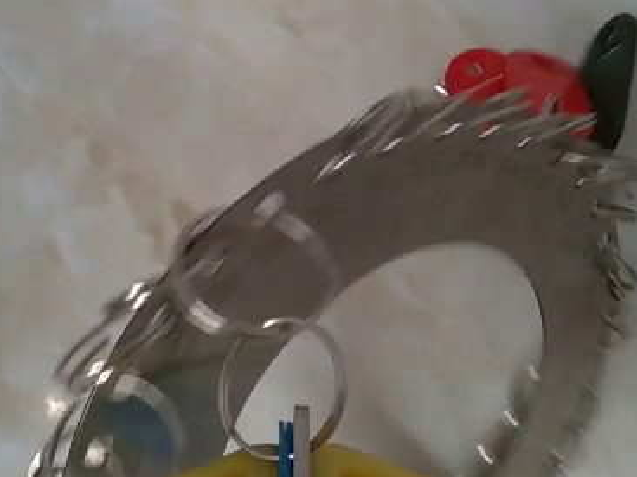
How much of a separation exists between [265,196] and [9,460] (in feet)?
0.56

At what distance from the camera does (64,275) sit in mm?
222

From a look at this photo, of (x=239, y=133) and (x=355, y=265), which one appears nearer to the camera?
(x=355, y=265)

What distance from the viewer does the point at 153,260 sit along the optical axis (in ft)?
0.71

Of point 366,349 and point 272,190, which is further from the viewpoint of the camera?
point 366,349

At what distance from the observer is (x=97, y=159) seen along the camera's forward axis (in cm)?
22.3

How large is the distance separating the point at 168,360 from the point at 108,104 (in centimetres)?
14.8

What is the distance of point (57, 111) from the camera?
8.94 inches

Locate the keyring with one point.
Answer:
[466, 197]

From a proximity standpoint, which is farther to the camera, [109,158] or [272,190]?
[109,158]

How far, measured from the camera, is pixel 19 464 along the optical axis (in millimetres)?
218

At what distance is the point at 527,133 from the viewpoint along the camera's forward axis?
0.12 metres

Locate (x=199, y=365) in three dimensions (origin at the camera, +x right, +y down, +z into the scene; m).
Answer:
(-0.018, 0.019, 0.101)

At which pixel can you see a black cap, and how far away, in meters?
(608,69), 0.189 meters

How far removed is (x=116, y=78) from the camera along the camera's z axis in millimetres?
224

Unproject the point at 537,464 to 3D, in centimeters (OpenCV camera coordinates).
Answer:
(6.1, 6.3, 19.3)

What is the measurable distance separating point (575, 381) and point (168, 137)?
14.3 cm

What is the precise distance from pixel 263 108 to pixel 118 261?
0.224 feet

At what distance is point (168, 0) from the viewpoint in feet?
0.73

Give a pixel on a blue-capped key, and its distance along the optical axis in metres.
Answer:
(288, 457), 0.079 metres
